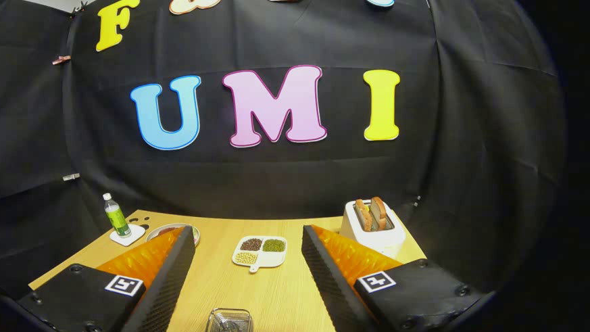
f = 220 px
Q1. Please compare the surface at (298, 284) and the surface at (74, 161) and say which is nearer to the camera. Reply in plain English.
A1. It looks like the surface at (298, 284) is nearer.

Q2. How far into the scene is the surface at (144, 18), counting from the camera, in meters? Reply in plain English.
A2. Roughly 0.600 m.

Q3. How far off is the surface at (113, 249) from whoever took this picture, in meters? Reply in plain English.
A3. 0.545 m.

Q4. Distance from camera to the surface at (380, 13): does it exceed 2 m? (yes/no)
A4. no

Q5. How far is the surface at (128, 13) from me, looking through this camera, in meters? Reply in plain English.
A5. 0.572 m, roughly.

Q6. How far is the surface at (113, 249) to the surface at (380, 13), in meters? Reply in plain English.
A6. ~1.510 m

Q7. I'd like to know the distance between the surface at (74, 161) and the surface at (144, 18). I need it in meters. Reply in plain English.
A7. About 0.917 m apart.

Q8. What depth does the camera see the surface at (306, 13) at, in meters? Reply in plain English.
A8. 0.669 m from the camera.

